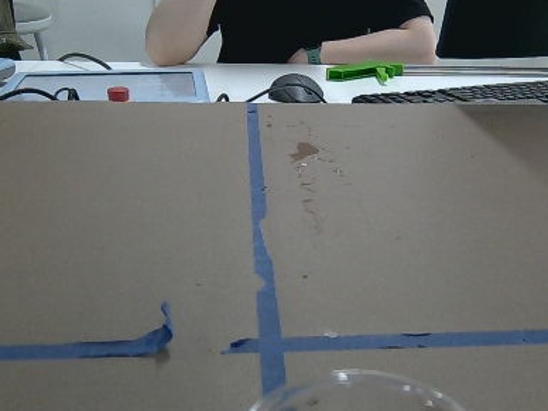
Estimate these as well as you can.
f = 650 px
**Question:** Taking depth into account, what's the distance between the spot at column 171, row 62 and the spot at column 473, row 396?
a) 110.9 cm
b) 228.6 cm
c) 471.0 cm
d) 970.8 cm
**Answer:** a)

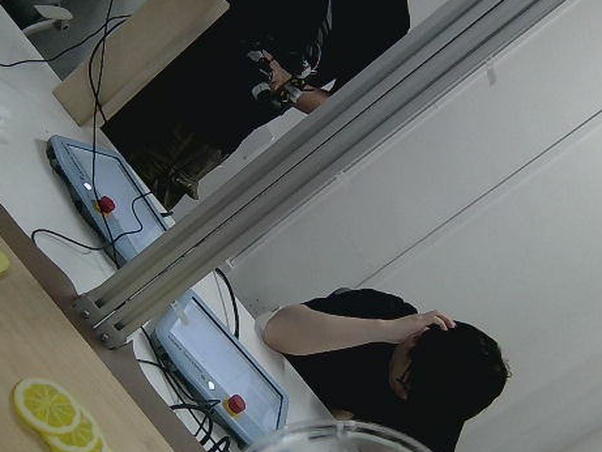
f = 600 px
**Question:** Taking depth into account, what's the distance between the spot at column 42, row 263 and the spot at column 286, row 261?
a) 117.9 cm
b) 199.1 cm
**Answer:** b)

